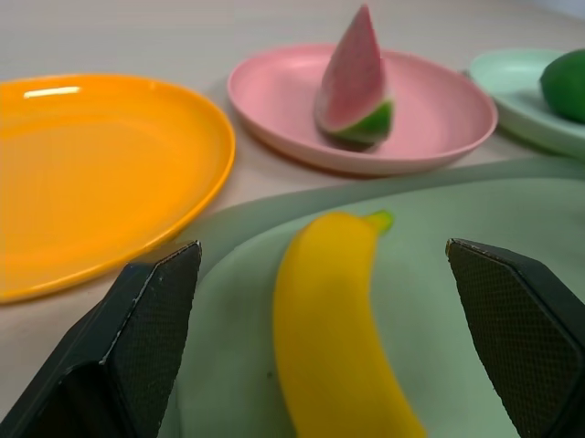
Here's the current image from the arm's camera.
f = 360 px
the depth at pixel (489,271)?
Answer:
~8.2 cm
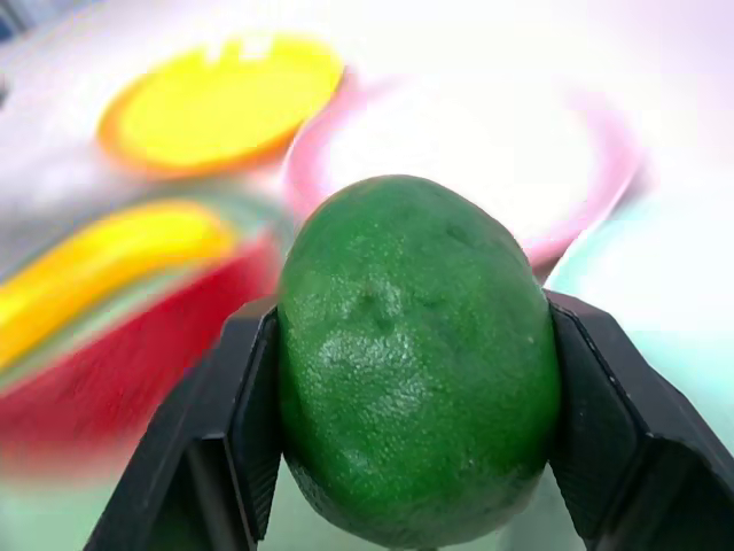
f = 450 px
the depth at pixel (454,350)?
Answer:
~6.7 cm
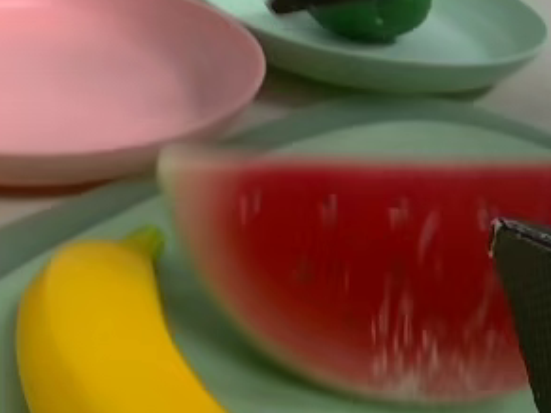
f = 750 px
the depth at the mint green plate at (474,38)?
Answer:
~44.0 cm
